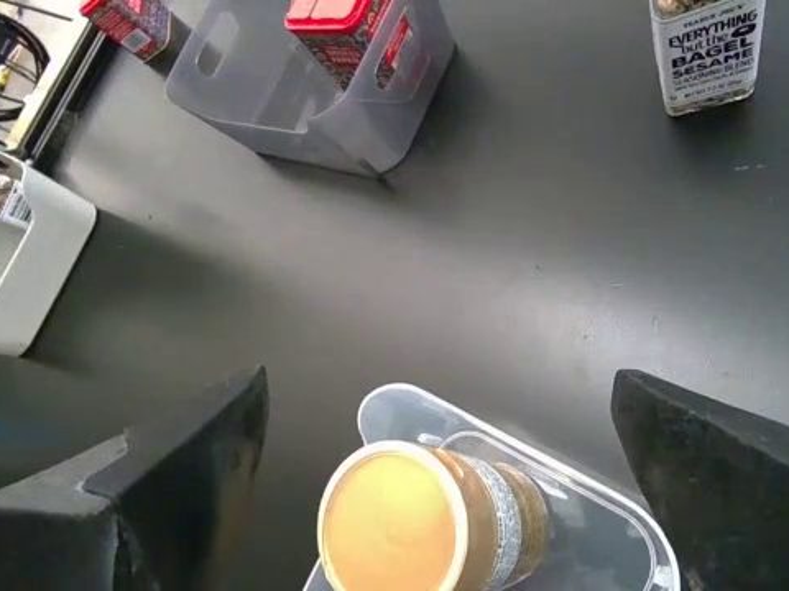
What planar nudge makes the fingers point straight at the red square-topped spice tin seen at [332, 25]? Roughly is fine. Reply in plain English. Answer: Needs 0.05 m to the left and 0.10 m up to point at the red square-topped spice tin seen at [332, 25].
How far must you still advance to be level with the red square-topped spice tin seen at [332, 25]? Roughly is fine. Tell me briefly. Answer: 0.28 m forward.
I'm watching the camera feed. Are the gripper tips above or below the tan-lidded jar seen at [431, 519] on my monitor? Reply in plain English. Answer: In the camera image, the gripper tips are above the tan-lidded jar seen at [431, 519].
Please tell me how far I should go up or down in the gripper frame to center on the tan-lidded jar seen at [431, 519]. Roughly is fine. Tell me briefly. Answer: Should be 0.07 m down.
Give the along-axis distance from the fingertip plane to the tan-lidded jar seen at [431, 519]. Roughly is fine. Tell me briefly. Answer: 0.04 m along the approach axis.
